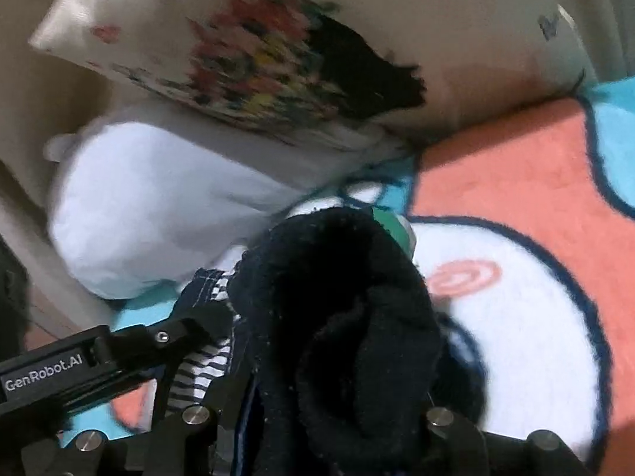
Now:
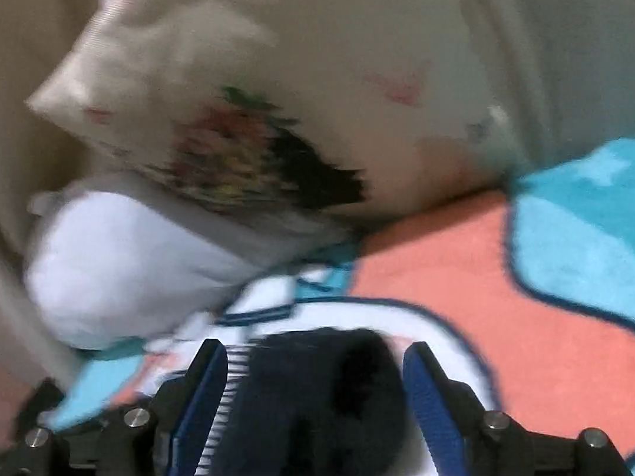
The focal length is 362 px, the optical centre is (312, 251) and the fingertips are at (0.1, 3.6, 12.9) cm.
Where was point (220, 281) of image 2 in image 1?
[258, 207]
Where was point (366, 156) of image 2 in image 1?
[423, 50]
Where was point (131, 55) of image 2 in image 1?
out of view
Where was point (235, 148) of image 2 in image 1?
[266, 45]
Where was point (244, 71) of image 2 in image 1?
out of view
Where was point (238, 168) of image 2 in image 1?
[272, 69]
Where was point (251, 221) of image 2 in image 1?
[290, 137]
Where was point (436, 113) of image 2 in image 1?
[500, 1]
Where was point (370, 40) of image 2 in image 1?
out of view
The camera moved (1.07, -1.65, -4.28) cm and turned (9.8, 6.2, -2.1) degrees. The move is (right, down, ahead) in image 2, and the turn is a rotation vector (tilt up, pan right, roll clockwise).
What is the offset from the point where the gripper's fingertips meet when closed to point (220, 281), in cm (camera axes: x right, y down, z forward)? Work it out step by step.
In image 1: (258, 207)
Lens distortion: small
With the camera's turn undone = (258, 207) rotated by (-9.8, -6.2, 2.1) degrees = (218, 266)
Disparity in y = 266 - 281 = -15 px
Pixels from centre = 266 - 251 = 15 px
Depth = (focal length * move down - pixels from centre * move ahead) / disparity = (362 * (-1.65) - 15 * (-4.28)) / (-15) = (-597.3 - (-64.2)) / (-15) = -533.1 / (-15) = 35.5 cm
Right of the camera ~ -9.3 cm
Down from the camera ~ 3.0 cm
Offset = (right, down, depth) - fingertips = (-9.3, 3.0, 35.5) - (0.1, 3.6, 12.9) = (-9.4, -0.6, 22.6) cm
If I closed now, would that point be between the fingertips? no
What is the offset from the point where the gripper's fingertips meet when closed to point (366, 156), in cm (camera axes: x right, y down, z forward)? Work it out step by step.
In image 1: (423, 50)
Lens distortion: too large to triangulate
Depth ~ 24.8 cm
Right of the camera ~ 3.8 cm
Down from the camera ~ -6.7 cm
Offset = (right, down, depth) - fingertips = (3.8, -6.7, 24.8) - (0.1, 3.6, 12.9) = (3.7, -10.3, 11.9) cm
If I closed now, would that point be between the fingertips? no
